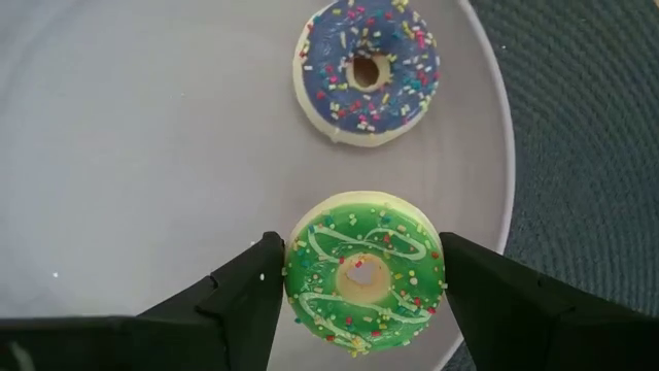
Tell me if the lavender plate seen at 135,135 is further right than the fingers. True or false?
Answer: False
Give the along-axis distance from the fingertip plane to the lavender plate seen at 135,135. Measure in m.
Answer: 0.010 m
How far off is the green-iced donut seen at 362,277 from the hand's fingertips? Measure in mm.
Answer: 23 mm
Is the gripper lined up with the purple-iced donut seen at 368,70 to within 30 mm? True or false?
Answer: False
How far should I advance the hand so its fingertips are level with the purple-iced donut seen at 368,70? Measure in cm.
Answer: 1.8 cm
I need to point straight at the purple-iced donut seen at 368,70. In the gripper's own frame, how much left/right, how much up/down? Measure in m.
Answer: 0.002 m right / 0.053 m up
